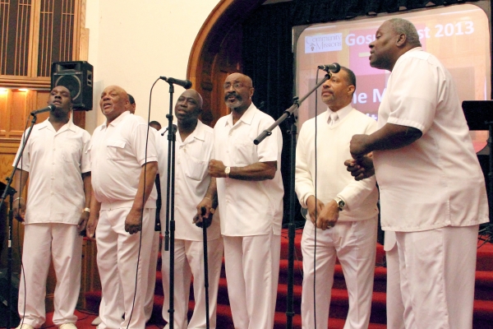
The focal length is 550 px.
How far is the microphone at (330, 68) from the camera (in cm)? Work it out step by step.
Edge pixels: (317, 67), (340, 67)
Real span across the line of sight ≈ 11.0 cm
Apparent span = 340 - 317 = 23 px
Depth = focal length * real span / apparent span = 550 * 11.0 / 23 = 263.0 cm
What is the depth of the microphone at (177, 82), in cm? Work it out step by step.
Edge pixels: (159, 78), (192, 83)
Real span across the line of sight ≈ 18.1 cm
Apparent span = sqrt((192 - 159)^2 + (83 - 78)^2) = 33 px
Depth = focal length * real span / apparent span = 550 * 18.1 / 33 = 301.7 cm
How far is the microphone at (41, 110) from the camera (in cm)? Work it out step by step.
Edge pixels: (30, 113), (55, 106)
Real span across the line of sight ≈ 17.6 cm
Apparent span = sqrt((55 - 30)^2 + (113 - 106)^2) = 26 px
Depth = focal length * real span / apparent span = 550 * 17.6 / 26 = 372.3 cm
